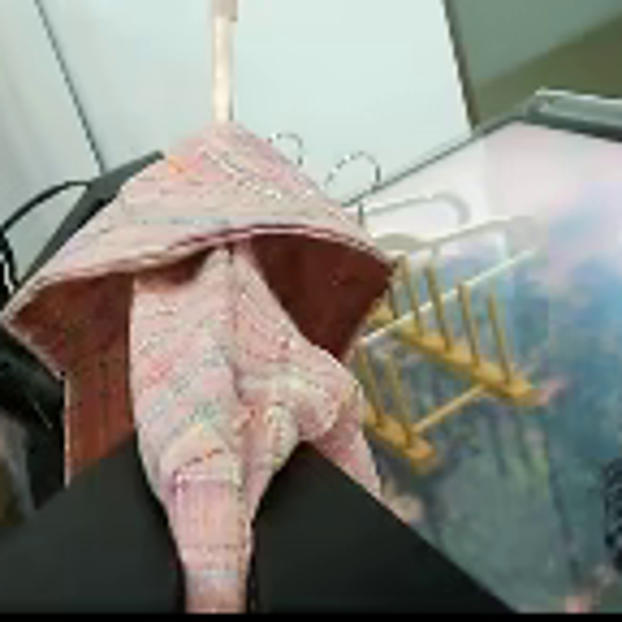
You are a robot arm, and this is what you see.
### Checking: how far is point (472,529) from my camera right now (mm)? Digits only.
738

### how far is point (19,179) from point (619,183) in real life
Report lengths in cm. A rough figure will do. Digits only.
69

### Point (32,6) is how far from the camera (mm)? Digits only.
1047

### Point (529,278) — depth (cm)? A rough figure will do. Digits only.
105

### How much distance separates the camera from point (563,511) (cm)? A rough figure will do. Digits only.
73

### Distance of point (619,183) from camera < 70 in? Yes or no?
yes

